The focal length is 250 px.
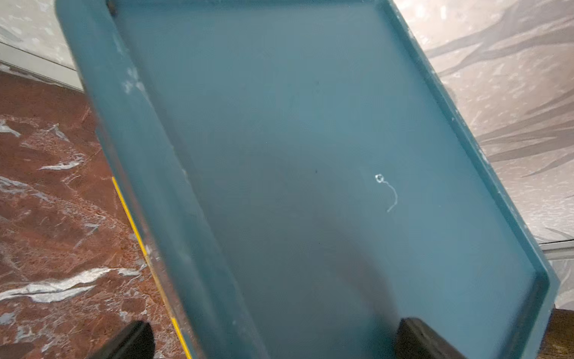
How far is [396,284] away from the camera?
0.341 ft

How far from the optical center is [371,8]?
6.75 inches

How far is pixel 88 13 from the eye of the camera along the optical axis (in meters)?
0.078

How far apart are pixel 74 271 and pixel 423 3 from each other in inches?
14.87

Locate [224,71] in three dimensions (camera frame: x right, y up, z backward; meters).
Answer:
(-0.025, 0.040, -0.101)

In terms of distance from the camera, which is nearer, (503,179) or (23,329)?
(23,329)

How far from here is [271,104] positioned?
107mm

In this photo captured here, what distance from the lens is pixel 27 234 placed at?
0.717ft

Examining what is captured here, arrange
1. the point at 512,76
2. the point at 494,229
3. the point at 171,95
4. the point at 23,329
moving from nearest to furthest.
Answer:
the point at 171,95
the point at 494,229
the point at 23,329
the point at 512,76

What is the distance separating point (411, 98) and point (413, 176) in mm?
52

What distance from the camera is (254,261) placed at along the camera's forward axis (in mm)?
78

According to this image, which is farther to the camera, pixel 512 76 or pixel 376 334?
pixel 512 76

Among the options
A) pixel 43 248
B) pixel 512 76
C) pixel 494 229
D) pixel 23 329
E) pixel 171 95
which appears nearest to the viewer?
pixel 171 95

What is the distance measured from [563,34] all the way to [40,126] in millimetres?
495

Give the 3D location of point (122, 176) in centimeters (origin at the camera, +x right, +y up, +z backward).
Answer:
(-5.1, 0.1, -7.5)

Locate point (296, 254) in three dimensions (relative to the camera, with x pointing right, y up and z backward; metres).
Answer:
(0.003, -0.024, -0.086)

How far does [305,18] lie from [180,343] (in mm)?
282

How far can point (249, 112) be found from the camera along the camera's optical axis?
100 mm

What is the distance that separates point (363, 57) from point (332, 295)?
0.125m

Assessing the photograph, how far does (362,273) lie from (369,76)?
0.103 m

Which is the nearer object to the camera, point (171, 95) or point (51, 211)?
point (171, 95)

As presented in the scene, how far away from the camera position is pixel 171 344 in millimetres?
241

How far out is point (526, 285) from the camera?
14.8cm
